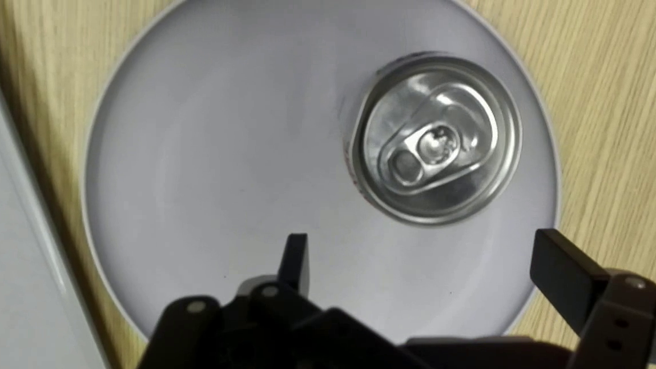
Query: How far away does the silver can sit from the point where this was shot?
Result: About 5.2 inches.
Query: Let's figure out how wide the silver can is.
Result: About 2.1 inches.
